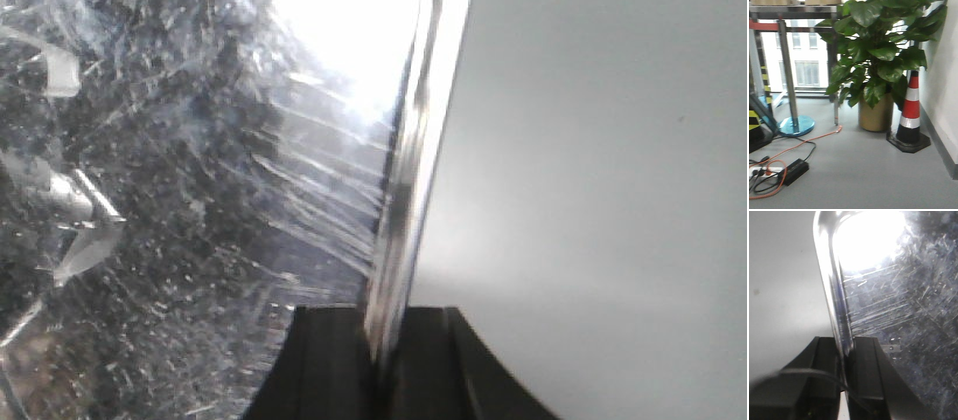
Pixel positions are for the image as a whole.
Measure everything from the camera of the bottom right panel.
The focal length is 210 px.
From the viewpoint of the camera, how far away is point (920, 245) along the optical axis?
159mm

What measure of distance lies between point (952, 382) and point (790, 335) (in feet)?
3.203

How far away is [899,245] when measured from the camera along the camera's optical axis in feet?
0.519

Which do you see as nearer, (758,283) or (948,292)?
(948,292)

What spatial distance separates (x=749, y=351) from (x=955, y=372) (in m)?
1.110

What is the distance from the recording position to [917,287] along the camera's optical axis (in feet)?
0.547

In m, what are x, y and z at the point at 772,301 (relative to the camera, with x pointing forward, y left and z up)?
(0.992, 0.382, 0.064)

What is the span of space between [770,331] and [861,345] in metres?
0.999

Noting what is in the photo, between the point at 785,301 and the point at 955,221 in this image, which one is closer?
the point at 955,221

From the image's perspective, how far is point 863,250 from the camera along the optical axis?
0.504ft

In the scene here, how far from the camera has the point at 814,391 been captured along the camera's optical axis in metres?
0.077

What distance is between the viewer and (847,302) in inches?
6.25

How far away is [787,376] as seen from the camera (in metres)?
0.072

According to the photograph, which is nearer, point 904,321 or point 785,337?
point 904,321

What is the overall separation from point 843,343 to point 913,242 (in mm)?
96

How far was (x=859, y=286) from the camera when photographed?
158mm

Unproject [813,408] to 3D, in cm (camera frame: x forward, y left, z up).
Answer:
(7.6, 1.4, -3.2)

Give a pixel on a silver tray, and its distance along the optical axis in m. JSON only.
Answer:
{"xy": [916, 341], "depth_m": 0.177}
